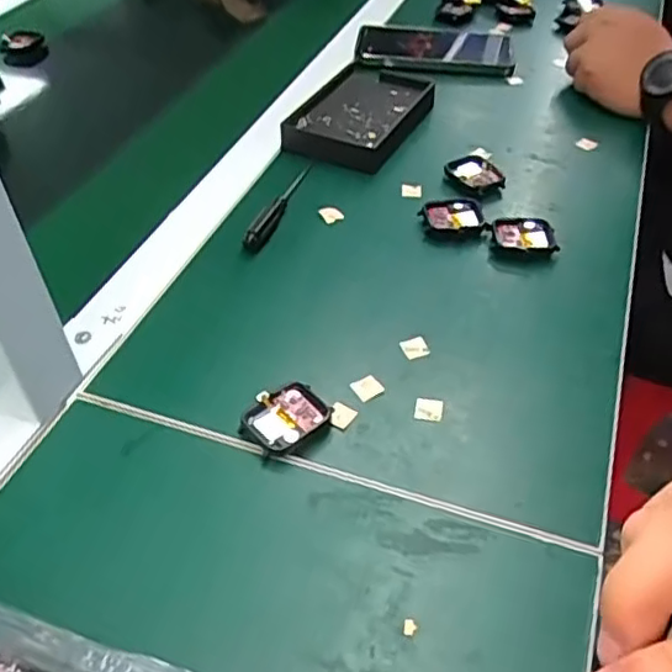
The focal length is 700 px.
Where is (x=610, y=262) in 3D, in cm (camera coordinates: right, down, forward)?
(19.7, -5.3, 49.7)

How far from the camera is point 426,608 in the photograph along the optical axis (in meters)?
0.316

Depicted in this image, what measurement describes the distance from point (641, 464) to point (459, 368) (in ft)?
3.354

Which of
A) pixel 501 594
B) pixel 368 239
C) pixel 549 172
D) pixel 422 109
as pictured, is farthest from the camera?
pixel 422 109

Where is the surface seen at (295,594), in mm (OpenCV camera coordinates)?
(-19, 120, 323)

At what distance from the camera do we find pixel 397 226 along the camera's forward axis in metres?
0.529

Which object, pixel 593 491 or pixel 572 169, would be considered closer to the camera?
pixel 593 491

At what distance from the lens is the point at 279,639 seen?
30.9cm

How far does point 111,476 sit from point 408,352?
0.615 feet

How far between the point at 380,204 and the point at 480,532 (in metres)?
0.279

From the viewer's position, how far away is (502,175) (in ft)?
1.842

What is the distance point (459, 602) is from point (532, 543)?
0.050 m

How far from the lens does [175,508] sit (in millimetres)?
359

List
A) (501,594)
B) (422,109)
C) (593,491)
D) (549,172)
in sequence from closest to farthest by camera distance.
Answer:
(501,594) < (593,491) < (549,172) < (422,109)

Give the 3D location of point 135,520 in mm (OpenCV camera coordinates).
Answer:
(-102, 94, 355)

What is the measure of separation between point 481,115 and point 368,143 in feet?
0.488

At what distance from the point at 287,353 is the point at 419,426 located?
0.817ft

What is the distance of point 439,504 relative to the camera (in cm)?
35.4

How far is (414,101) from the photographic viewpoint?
25.14 inches

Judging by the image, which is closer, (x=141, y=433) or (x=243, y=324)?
(x=141, y=433)

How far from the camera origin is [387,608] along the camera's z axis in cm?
31.5

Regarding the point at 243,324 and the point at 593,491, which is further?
the point at 243,324

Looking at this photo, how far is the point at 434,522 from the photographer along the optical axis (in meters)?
0.347
